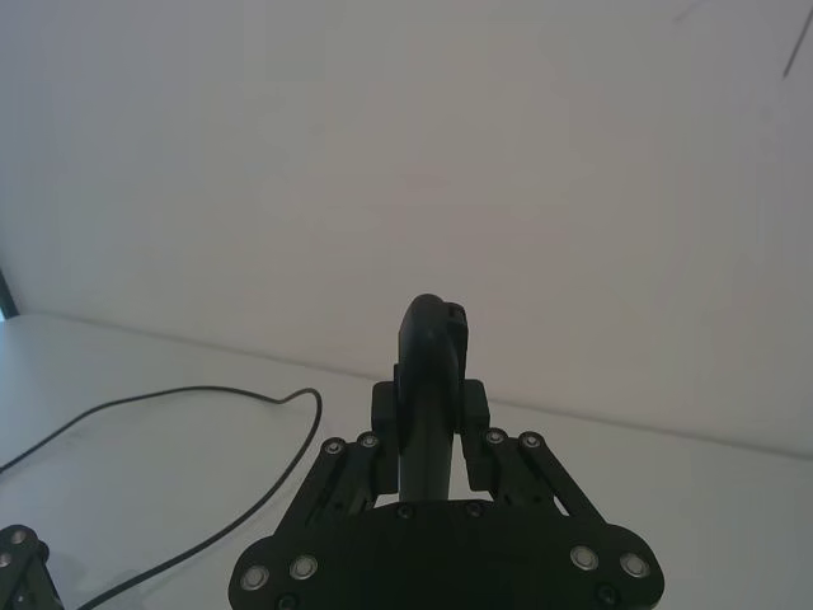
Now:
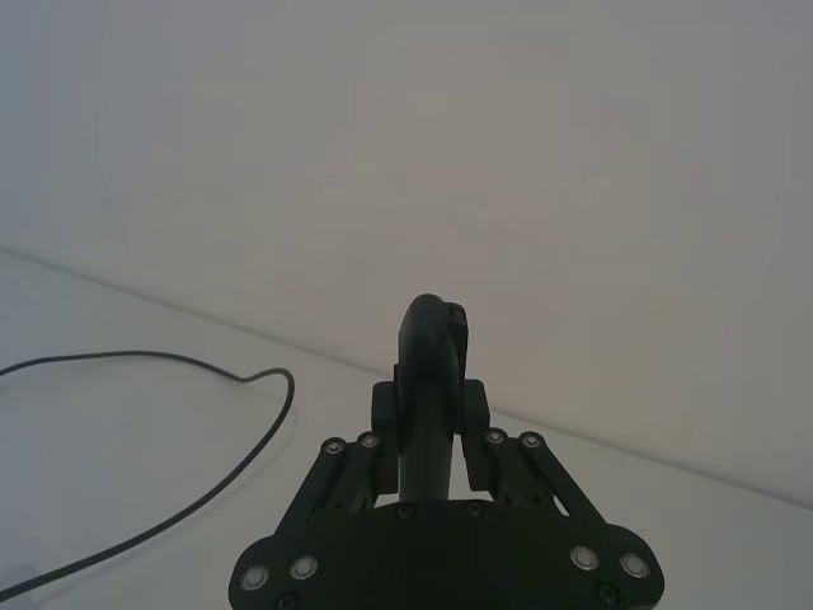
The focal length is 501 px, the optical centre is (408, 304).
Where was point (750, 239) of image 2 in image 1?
[693, 222]
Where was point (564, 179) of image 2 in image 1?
[527, 192]
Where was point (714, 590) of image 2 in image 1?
[703, 533]
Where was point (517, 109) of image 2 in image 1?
[477, 140]
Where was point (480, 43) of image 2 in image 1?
[438, 90]
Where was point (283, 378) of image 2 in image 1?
[312, 396]
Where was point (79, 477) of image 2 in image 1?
[151, 495]
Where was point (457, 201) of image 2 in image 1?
[440, 223]
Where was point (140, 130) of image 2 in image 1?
[167, 199]
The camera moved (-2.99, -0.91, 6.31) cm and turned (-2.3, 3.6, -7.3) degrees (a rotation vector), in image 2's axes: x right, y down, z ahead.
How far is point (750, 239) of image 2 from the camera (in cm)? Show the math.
Match in image 1: (693, 222)
Lens distortion: small
Without the rotation = (693, 222) rotated by (2.3, -3.6, 7.3) degrees = (663, 238)
Shift in x = 663 - 750 = -87 px
Pixels from centre = 663 - 408 = 255 px
Depth = (focal length * move right - pixels from centre * move ahead) / shift = (501 * (-2.99) - 255 * 6.31) / (-87) = (-1497.99 - 1609.05) / (-87) = -3107.04 / (-87) = 35.7 cm
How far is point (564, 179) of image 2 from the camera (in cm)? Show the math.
Match in image 1: (527, 192)
Lens distortion: small
Without the rotation = (527, 192) rotated by (2.3, -3.6, 7.3) degrees = (510, 186)
Shift in x = 510 - 564 = -54 px
Pixels from centre = 510 - 408 = 102 px
Depth = (focal length * move right - pixels from centre * move ahead) / shift = (501 * (-2.99) - 102 * 6.31) / (-54) = (-1497.99 - 643.62) / (-54) = -2141.61 / (-54) = 39.7 cm
